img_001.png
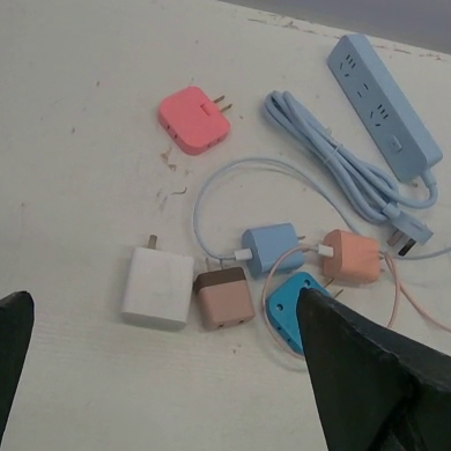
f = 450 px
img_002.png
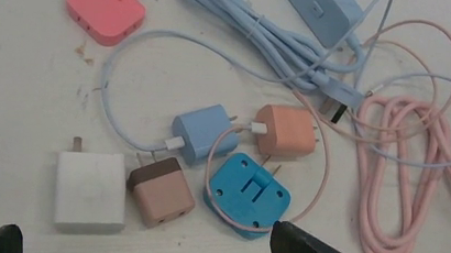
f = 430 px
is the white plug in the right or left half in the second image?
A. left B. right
A
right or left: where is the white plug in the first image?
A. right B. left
B
